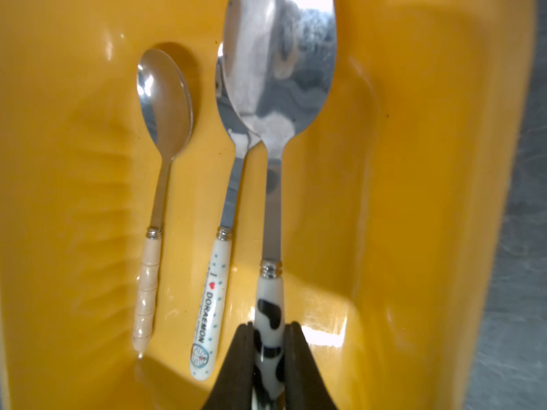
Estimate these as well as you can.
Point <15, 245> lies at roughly 96 mm from the camera.
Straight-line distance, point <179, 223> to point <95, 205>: 45 mm.
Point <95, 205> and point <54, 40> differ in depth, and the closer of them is point <54, 40>.
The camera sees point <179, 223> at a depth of 137 mm.
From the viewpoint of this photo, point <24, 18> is 85 mm away.
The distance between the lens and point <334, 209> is 111 mm.
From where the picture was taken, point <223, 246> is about 123 mm away.
